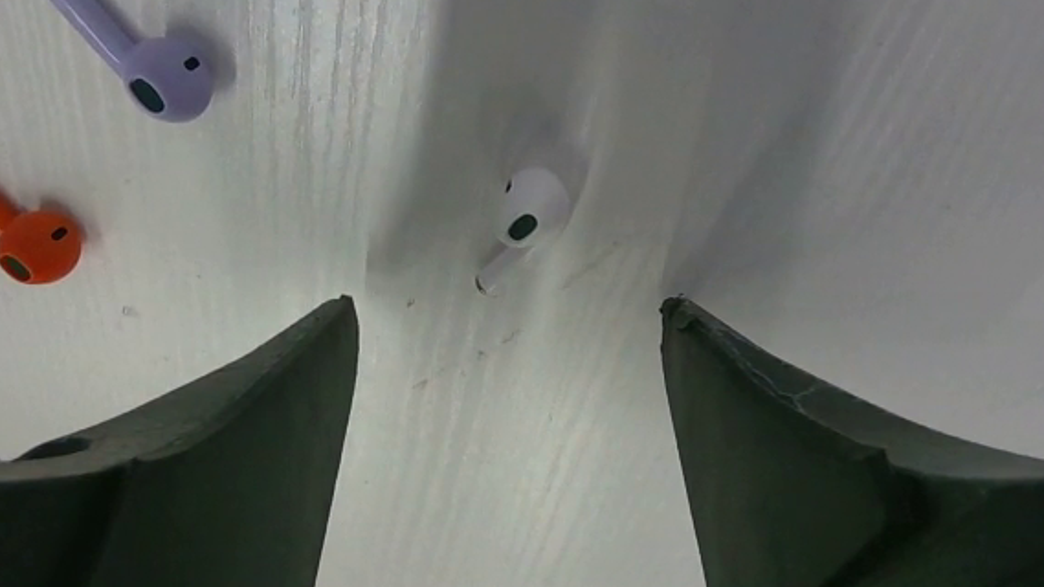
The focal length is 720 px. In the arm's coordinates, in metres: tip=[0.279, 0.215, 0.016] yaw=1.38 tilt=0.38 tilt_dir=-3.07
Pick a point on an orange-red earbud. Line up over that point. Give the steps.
Orange-red earbud: pixel (37, 243)
Going straight down, the gripper lands at: (512, 292)
Gap right in the image ≈ -0.099 m
Gap up in the image ≈ 0.012 m
Image right, in the arm's axes = (cos(yaw), sin(yaw)) = (cos(1.38), sin(1.38)) = (0.190, 0.982)
Image up, in the arm's axes = (-sin(yaw), cos(yaw)) = (-0.982, 0.190)
Move = gap right × image right + gap up × image up = -0.099 × (0.190, 0.982) + 0.012 × (-0.982, 0.190) = (-0.031, -0.095) m
Target = tip + move = (0.279, 0.215) + (-0.031, -0.095) = (0.248, 0.120) m
Distance to move = √((-0.031)² + (-0.095)²) = 0.100 m
Lined up before the move (within 0.02 m)? 0.100 ≥ 0.02, so no
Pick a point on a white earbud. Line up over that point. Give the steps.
White earbud: pixel (536, 210)
Going straight down, the gripper lands at: (512, 292)
Gap right in the image ≈ 0.006 m
Gap up in the image ≈ 0.023 m
Image right, in the arm's axes = (cos(yaw), sin(yaw)) = (cos(1.38), sin(1.38)) = (0.190, 0.982)
Image up, in the arm's axes = (-sin(yaw), cos(yaw)) = (-0.982, 0.190)
Move = gap right × image right + gap up × image up = 0.006 × (0.190, 0.982) + 0.023 × (-0.982, 0.190) = (-0.021, 0.010) m
Target = tip + move = (0.279, 0.215) + (-0.021, 0.010) = (0.258, 0.225) m
Distance to move = √((-0.021)² + 0.010²) = 0.023 m
Lined up before the move (within 0.02 m)? 0.023 ≥ 0.02, so no
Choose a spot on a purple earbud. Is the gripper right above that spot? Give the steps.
Purple earbud: pixel (164, 72)
Going straight down, the gripper lands at: (512, 292)
Gap right in the image ≈ -0.059 m
Gap up in the image ≈ 0.051 m
Image right, in the arm's axes = (cos(yaw), sin(yaw)) = (cos(1.38), sin(1.38)) = (0.190, 0.982)
Image up, in the arm's axes = (-sin(yaw), cos(yaw)) = (-0.982, 0.190)
Move = gap right × image right + gap up × image up = -0.059 × (0.190, 0.982) + 0.051 × (-0.982, 0.190) = (-0.061, -0.048) m
Target = tip + move = (0.279, 0.215) + (-0.061, -0.048) = (0.218, 0.167) m
Distance to move = √((-0.061)² + (-0.048)²) = 0.078 m
Lined up (within 0.02 m)? 0.078 ≥ 0.02, so no
